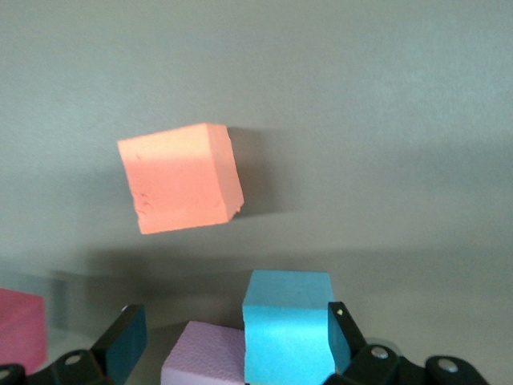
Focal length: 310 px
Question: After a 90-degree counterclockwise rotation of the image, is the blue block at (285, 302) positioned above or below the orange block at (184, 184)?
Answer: above

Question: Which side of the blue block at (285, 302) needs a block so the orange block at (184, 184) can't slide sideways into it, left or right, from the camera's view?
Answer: left

